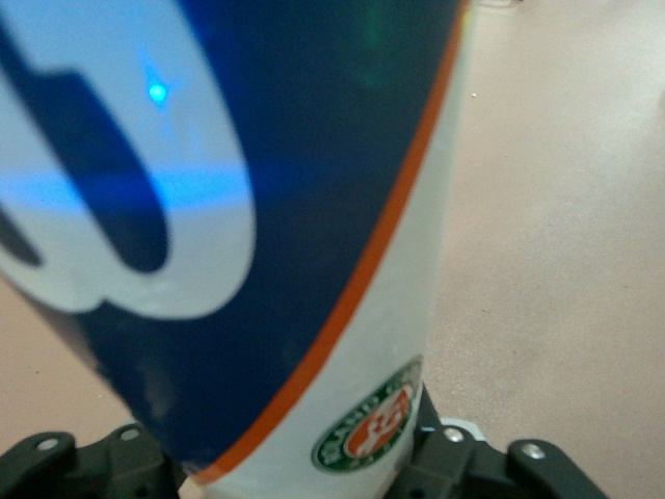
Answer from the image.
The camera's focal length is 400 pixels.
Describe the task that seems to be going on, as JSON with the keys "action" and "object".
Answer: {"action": "grasping", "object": "blue and white cylindrical container"}
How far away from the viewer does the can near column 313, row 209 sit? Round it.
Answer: 0.07 metres.
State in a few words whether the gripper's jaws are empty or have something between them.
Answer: Something is between them
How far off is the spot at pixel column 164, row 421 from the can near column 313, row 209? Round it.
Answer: 0.05 metres.
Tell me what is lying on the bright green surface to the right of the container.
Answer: The surface to the right of the container is a pale pinkish beige, not bright green, and it looks mostly bare.
